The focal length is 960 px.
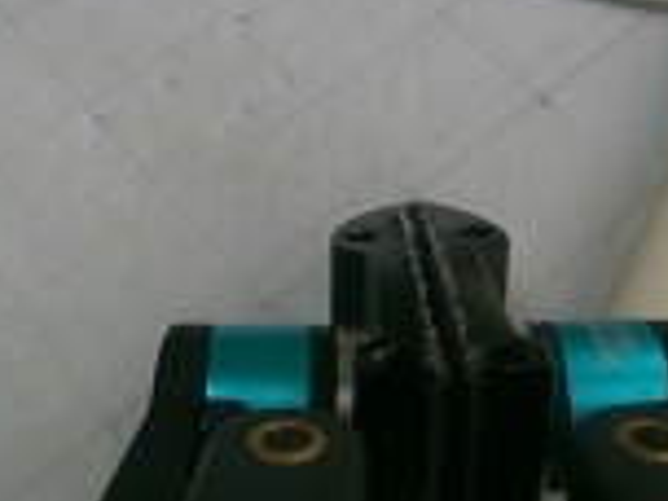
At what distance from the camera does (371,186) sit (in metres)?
0.124

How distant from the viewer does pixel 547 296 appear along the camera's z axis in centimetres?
11.5

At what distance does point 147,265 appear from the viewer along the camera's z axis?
11.8 cm

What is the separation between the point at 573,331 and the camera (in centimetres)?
8.3

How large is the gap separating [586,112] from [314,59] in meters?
0.038

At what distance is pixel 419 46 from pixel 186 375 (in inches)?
2.79

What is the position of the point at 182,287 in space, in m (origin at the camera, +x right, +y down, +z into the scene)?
(-0.019, 0.005, 0.116)

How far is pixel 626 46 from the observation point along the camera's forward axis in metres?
0.136

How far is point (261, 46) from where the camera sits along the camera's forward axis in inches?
5.29

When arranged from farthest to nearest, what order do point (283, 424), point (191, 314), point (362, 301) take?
point (191, 314) → point (362, 301) → point (283, 424)

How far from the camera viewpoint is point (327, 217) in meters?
0.122

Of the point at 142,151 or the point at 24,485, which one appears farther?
the point at 142,151

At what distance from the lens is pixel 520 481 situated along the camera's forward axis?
0.075 meters

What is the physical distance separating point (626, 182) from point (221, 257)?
0.175ft

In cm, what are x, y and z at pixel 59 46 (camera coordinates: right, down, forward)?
(-3.9, -2.9, 13.3)

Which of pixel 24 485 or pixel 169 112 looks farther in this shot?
pixel 169 112

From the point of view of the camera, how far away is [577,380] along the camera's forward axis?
0.080 m

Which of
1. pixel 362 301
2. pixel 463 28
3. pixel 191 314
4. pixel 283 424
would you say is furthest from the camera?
pixel 463 28

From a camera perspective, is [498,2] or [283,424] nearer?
[283,424]

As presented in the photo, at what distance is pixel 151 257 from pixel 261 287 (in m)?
0.014

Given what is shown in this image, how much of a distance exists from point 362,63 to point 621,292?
0.051 m

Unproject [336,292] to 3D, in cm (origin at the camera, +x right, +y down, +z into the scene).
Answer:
(0.0, 0.4, 9.3)
